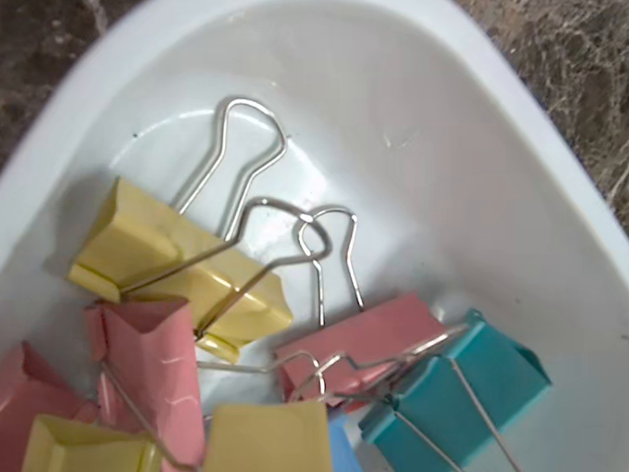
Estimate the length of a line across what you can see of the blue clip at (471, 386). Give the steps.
Real span ≈ 5.0 cm
Edges: (392, 467), (516, 342)
Span in pixels = √((516 − 392)² + (467 − 342)²) = 176 px
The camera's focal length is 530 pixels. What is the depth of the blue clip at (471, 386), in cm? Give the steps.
Distance = focal length × real span ÷ span in pixels = 530 × 5.0 ÷ 176 = 15.1 cm
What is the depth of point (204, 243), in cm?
13.0
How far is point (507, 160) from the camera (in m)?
0.102
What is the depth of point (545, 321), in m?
0.146
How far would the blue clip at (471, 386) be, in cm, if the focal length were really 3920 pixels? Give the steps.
Distance = focal length × real span ÷ span in pixels = 3920 × 5.0 ÷ 176 = 111.4 cm
